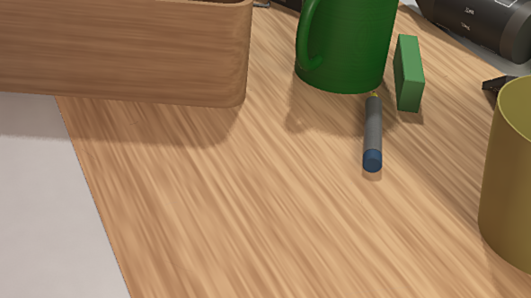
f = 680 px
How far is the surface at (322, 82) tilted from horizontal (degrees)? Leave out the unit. 90
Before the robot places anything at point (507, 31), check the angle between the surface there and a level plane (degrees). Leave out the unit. 79
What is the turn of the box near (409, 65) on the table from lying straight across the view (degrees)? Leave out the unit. 84
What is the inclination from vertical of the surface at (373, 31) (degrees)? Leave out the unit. 0
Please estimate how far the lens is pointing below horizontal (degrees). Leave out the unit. 34
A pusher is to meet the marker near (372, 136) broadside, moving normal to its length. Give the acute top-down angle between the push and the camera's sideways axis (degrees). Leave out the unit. 5
